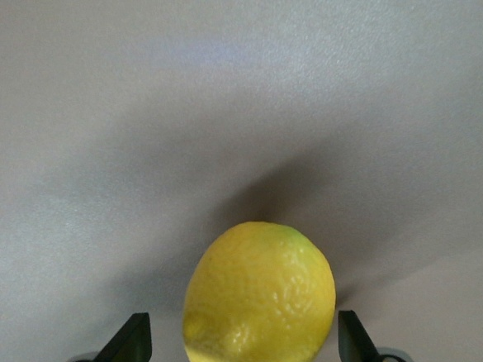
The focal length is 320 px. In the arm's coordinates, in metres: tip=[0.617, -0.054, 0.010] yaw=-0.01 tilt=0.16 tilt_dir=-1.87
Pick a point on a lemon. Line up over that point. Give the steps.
Lemon: at (259, 306)
Where the gripper would land: (245, 316)
Gap right in the image ≈ 0.010 m
Gap up in the image ≈ 0.032 m
Image right, in the arm's axes = (cos(yaw), sin(yaw)) = (cos(-0.01), sin(-0.01)) = (1.000, -0.010)
Image up, in the arm's axes = (-sin(yaw), cos(yaw)) = (0.010, 1.000)
Move = gap right × image right + gap up × image up = 0.010 × (1.000, -0.010) + 0.032 × (0.010, 1.000) = (0.010, 0.032) m
Goal = tip + move = (0.617, -0.054) + (0.010, 0.032) = (0.627, -0.022) m
Distance to move = √(0.010² + 0.032²) = 0.034 m
Lined up already (within 0.02 m)? 0.034 ≥ 0.02, so no
